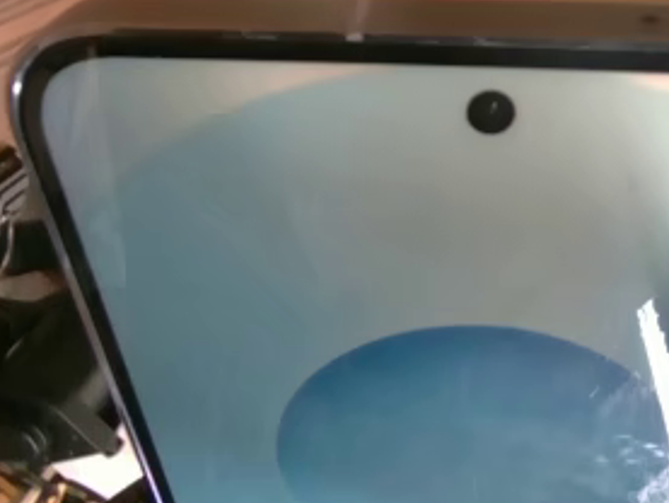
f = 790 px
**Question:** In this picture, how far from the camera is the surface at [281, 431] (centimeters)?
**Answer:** 8.1 centimeters

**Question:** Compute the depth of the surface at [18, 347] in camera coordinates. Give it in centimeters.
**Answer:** 49.4 centimeters

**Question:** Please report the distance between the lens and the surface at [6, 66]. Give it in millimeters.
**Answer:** 527 millimeters

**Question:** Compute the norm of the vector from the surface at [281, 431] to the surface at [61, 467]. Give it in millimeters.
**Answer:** 447 millimeters

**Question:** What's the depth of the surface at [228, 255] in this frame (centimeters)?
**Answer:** 7.1 centimeters

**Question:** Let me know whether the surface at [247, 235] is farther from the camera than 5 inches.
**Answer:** no

